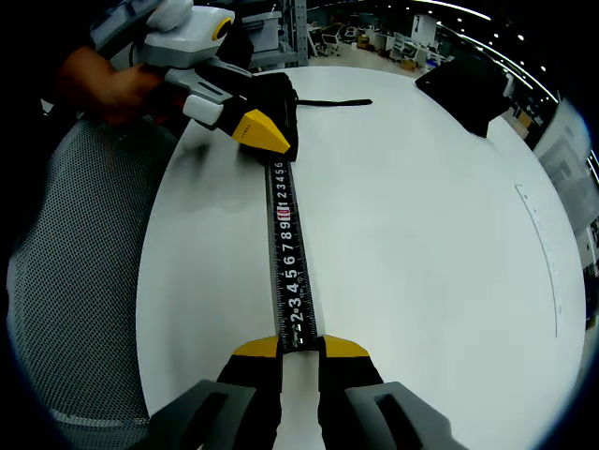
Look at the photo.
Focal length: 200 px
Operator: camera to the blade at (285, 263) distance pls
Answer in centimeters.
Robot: 13 cm
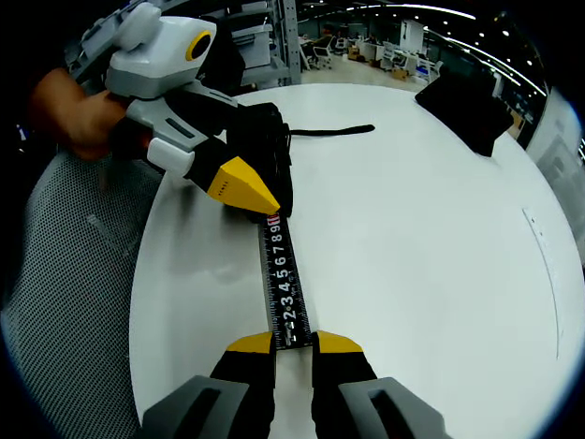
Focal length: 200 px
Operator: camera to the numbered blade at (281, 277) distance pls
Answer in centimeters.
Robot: 12 cm
